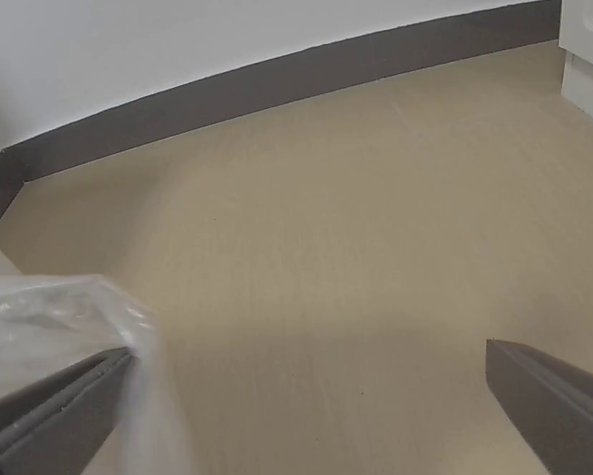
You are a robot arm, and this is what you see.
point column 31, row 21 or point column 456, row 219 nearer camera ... Point column 456, row 219.
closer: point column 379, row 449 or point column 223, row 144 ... Point column 379, row 449.
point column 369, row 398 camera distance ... 29.0 cm.
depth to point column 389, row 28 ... 57.7 cm.
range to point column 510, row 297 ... 31.0 cm.
